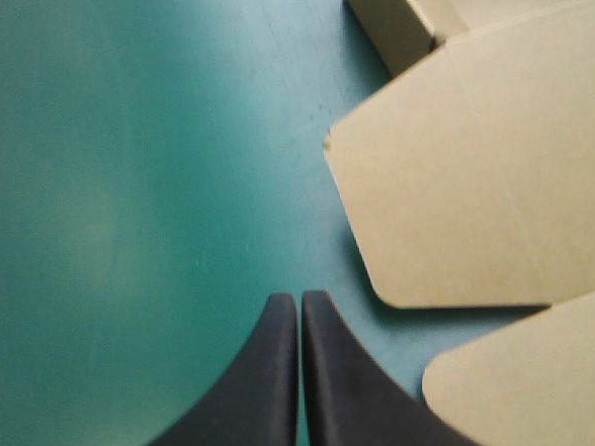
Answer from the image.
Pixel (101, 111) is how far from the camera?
Depth: 17.1 inches.
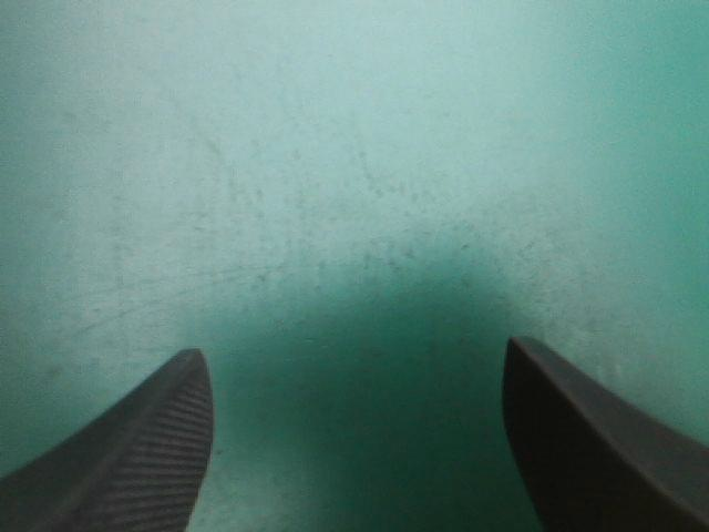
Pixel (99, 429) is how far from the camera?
Depth: 3.3 inches.
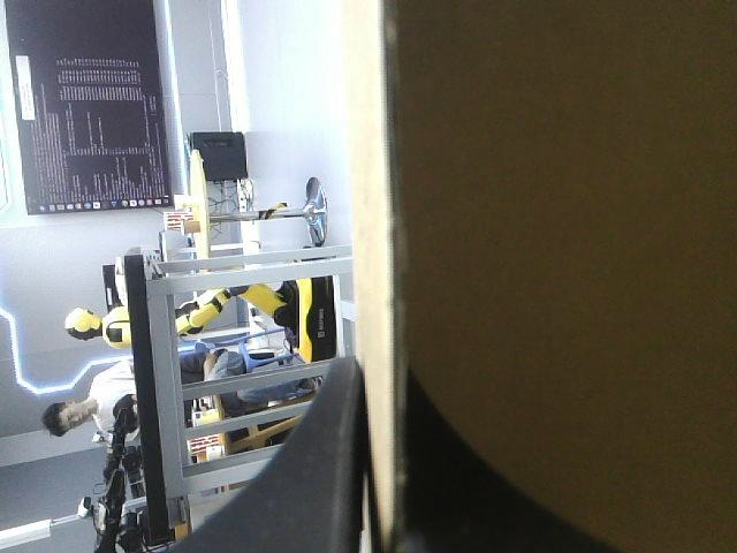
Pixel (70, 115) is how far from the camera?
Depth: 199.3 inches.
